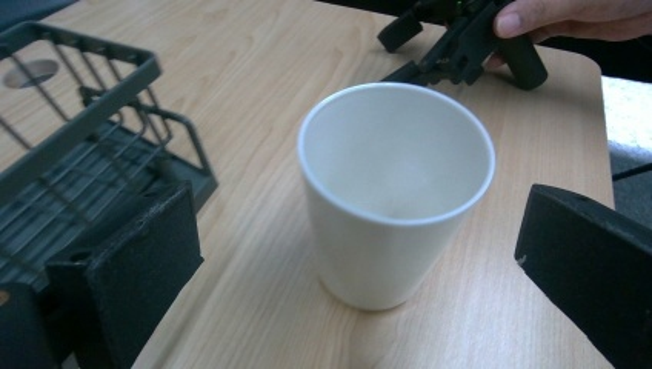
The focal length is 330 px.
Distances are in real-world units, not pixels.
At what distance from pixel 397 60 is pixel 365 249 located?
268mm

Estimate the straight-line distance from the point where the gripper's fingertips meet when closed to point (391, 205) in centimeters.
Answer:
8.3

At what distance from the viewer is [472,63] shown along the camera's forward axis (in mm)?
243

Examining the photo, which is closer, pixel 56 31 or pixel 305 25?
pixel 56 31

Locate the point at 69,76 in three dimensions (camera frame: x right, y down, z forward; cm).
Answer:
(-25.2, -10.7, 32.5)

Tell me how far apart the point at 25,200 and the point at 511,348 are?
32.0 cm

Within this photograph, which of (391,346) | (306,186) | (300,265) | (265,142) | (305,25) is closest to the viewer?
(306,186)

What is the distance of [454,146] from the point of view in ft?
0.471

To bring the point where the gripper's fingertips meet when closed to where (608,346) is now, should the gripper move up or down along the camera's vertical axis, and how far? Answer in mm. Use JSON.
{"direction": "down", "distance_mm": 26}

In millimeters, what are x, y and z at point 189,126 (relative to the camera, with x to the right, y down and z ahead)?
(-83, -35, 202)

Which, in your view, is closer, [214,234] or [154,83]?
[214,234]

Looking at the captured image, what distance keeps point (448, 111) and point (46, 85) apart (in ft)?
1.216

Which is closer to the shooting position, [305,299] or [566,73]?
[305,299]

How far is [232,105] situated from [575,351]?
0.294m

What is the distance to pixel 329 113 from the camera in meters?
0.143

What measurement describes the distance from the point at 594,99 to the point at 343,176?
10.85 inches

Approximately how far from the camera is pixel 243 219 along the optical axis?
0.740 ft

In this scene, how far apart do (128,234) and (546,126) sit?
12.47 inches

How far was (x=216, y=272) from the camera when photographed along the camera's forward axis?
0.203 metres

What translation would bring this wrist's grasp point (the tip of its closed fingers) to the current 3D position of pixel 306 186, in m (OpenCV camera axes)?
(-0.017, -0.007, 0.010)

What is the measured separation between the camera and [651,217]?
885 mm

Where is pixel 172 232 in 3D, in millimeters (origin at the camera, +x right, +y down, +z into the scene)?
(-35, 11, 76)

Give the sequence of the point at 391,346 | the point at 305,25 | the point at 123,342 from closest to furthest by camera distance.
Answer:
the point at 123,342
the point at 391,346
the point at 305,25

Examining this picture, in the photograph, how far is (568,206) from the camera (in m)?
0.074

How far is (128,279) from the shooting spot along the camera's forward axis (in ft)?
0.205

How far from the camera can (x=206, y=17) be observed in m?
0.392

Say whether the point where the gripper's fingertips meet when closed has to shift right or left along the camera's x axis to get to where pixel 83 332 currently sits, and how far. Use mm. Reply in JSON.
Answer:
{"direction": "left", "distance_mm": 52}
